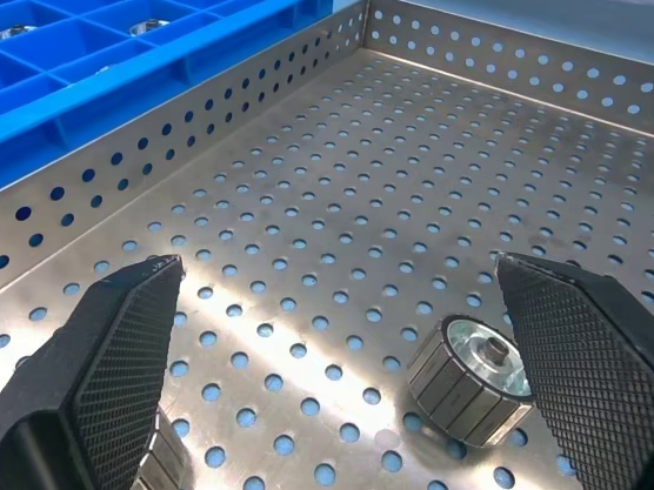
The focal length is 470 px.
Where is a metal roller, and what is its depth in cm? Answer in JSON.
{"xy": [466, 375], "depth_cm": 13.9}
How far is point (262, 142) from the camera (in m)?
0.284
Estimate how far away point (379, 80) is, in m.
0.348
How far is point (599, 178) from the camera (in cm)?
27.0
